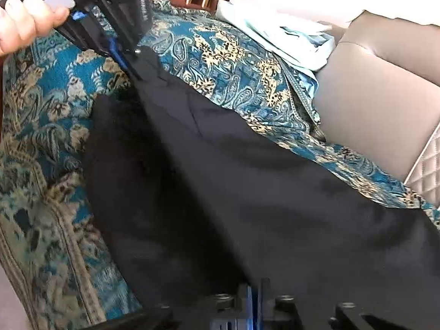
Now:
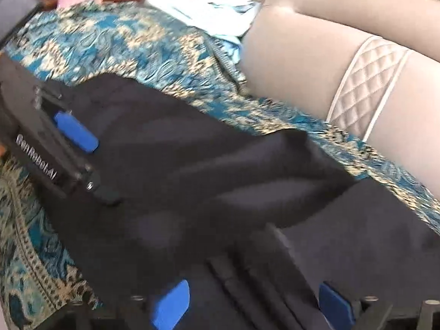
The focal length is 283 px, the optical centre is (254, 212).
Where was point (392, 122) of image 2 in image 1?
out of view
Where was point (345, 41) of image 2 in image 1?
[430, 99]
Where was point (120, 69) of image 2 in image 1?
[196, 88]
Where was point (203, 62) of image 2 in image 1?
[280, 95]
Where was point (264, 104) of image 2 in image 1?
[341, 152]
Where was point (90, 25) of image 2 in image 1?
[163, 29]
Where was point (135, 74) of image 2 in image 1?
[211, 97]
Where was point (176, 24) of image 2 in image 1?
[253, 45]
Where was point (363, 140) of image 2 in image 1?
[438, 209]
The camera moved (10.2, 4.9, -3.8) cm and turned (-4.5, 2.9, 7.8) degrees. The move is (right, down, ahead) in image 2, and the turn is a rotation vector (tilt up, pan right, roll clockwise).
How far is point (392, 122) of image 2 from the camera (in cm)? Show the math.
Match in image 1: out of view, so can't triangulate
Depth ≈ 44.1 cm
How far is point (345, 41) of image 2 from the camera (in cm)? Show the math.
Match in image 1: (430, 99)
Lens distortion: too large to triangulate
Depth ≈ 47.0 cm
